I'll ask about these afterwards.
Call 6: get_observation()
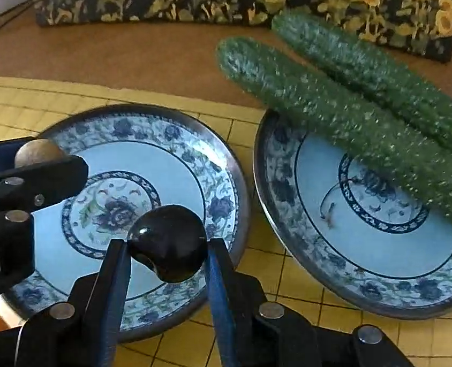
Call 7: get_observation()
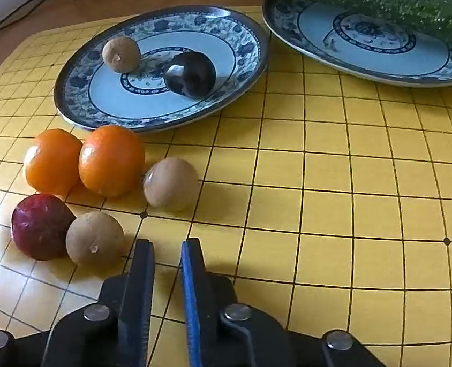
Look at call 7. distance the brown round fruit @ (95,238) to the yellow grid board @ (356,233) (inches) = 4.2
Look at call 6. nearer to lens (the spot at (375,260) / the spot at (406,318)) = spot at (406,318)
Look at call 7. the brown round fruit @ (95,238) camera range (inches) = 4.7
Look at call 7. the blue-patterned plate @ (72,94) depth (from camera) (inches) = 7.9
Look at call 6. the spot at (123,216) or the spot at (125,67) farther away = spot at (125,67)
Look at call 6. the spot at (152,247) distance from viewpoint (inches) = 4.2
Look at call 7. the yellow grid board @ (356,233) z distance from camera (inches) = 5.3
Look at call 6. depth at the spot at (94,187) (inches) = 7.1
